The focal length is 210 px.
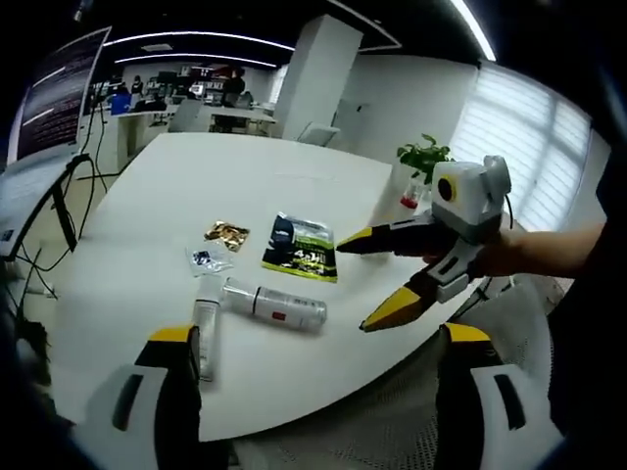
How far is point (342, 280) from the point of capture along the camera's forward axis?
1.063 ft

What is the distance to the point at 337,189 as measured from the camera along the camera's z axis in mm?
671

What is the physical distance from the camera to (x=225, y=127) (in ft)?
9.053

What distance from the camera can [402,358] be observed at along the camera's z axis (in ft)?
0.739

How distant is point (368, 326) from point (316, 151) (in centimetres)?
109.5

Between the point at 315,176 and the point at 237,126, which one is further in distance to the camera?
the point at 237,126

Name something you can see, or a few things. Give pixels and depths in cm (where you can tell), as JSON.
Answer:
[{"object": "gold foil packet", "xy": [226, 234], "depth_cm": 32.7}, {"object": "white tube", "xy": [206, 327], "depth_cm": 16.6}, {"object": "potted plant", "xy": [421, 162], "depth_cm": 95.1}, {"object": "white table", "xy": [245, 177], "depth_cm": 54.0}, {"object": "silver bottle", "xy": [274, 304], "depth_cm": 21.8}, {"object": "small clear packet", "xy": [209, 259]}]

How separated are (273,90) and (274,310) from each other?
6.274 meters

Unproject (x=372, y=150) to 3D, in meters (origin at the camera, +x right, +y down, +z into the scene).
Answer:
(0.869, -1.342, 3.031)

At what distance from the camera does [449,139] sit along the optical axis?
2046mm

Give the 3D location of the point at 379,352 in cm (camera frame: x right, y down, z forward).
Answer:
(8.0, 15.2, 22.9)

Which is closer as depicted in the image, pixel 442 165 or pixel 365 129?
pixel 442 165

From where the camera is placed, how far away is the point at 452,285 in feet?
0.436

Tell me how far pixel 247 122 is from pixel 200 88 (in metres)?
2.396

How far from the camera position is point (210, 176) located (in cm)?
48.6

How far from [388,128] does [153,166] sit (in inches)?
122.72

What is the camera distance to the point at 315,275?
31.4 cm

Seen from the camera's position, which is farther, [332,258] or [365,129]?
[365,129]
